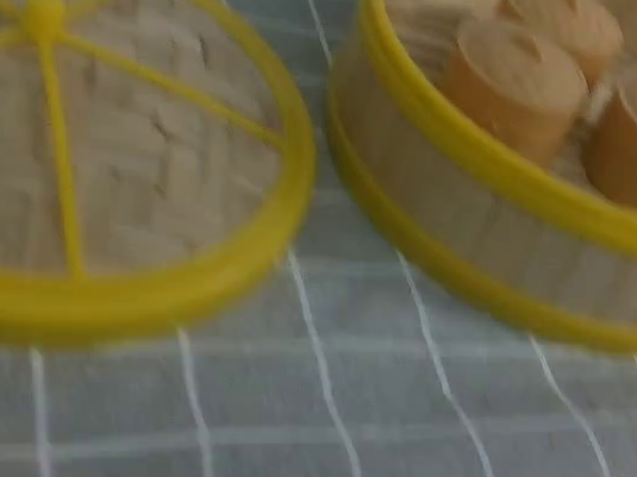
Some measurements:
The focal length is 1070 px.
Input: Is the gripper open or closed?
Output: Can't tell, it's not in view
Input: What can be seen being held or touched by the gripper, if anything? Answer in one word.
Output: Nothing
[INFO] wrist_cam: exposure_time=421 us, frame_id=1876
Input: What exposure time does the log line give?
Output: The exposure time is 421 us.
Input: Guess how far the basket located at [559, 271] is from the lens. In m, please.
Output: 0.416 m
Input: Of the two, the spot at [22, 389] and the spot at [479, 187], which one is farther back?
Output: the spot at [479, 187]
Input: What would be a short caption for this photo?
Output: Yellow-rimmed steamer basket and lid
